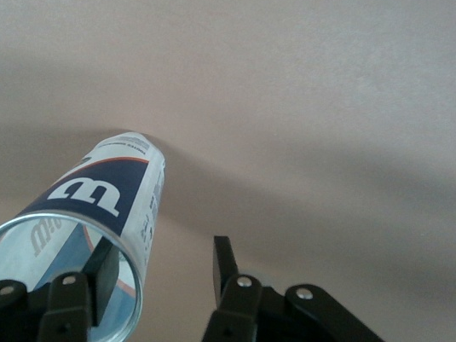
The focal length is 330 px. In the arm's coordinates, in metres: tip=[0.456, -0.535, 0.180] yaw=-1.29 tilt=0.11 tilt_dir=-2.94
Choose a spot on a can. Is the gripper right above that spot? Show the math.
Can: pixel (108, 199)
Going straight down, the gripper lands at: (177, 166)
Gap right in the image ~ -0.030 m
Gap up in the image ~ 0.029 m, after correcting for the viewing angle (in raw pixels, the point is below the landing spot)
Image right, in the arm's axes = (cos(yaw), sin(yaw)) = (cos(-1.29), sin(-1.29)) = (0.277, -0.961)
Image up, in the arm's axes = (-sin(yaw), cos(yaw)) = (0.961, 0.277)
Move = gap right * image right + gap up * image up = -0.030 * (0.277, -0.961) + 0.029 * (0.961, 0.277) = (0.020, 0.037) m
New position = tip + move = (0.456, -0.535) + (0.020, 0.037) = (0.476, -0.498) m
Distance to move = sqrt(0.020**2 + 0.037**2) = 0.042 m
Lined up (within 0.02 m)? 0.042 >= 0.02, so no
